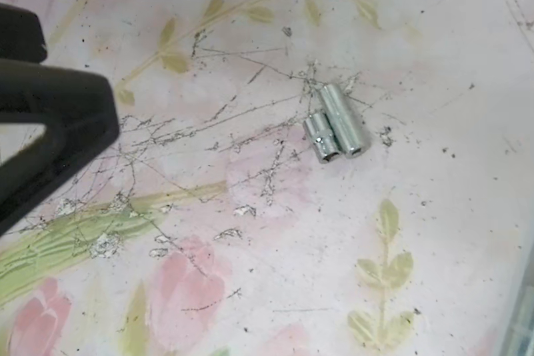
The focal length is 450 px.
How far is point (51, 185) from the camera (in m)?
0.10
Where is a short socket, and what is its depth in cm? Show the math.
Position in the image: (318, 128)
Edge pixels: (311, 114), (332, 158)
Span in pixels = sqrt((332 - 311)**2 + (158 - 114)**2) = 49 px
Real span ~ 3.2 cm
Depth = focal length * real span / span in pixels = 450 * 3.2 / 49 = 29.4 cm
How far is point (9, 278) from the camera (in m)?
0.36
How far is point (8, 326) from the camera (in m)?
0.35
